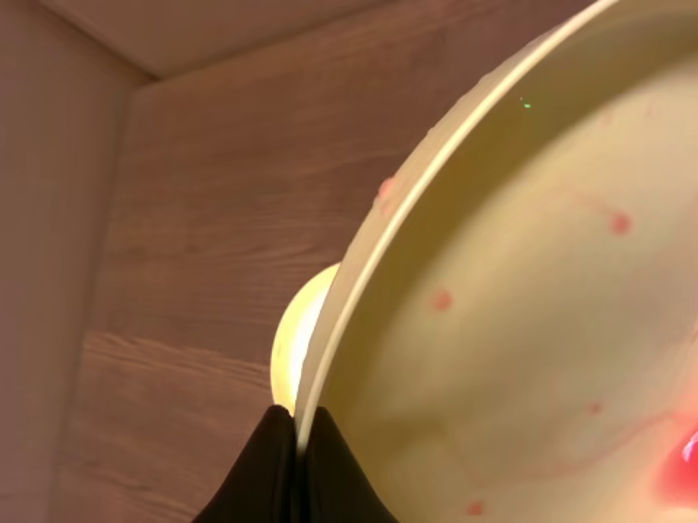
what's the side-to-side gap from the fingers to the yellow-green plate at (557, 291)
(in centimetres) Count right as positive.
6.3

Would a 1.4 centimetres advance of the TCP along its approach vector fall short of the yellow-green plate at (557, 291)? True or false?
true

